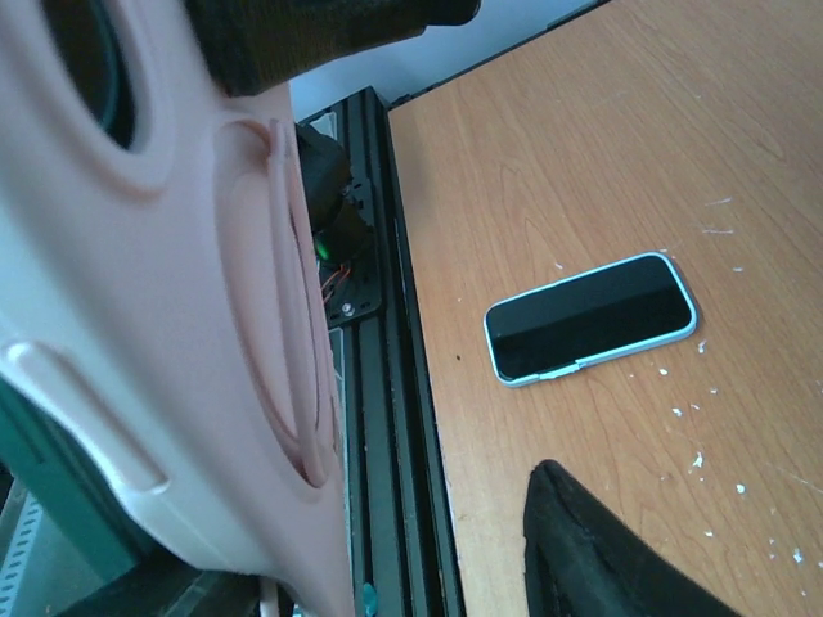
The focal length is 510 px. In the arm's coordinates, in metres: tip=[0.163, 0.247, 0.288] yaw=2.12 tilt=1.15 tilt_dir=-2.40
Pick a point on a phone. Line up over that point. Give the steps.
Phone: pixel (624, 307)
Going straight down, the gripper lands at: (602, 609)
Gap right in the picture ≈ 0.059 m
Gap up in the picture ≈ 0.195 m
Picture right, in the arm's axes = (cos(yaw), sin(yaw)) = (cos(2.12), sin(2.12)) = (-0.522, 0.853)
Picture up, in the arm's axes = (-sin(yaw), cos(yaw)) = (-0.853, -0.522)
Move = gap right × picture right + gap up × picture up = 0.059 × (-0.522, 0.853) + 0.195 × (-0.853, -0.522) = (-0.197, -0.051) m
Target = tip + move = (0.163, 0.247) + (-0.197, -0.051) = (-0.034, 0.196) m
Length of the move = √((-0.197)² + (-0.051)²) = 0.203 m
Lined up to begin with (within 0.02 m)? 0.203 ≥ 0.02, so no
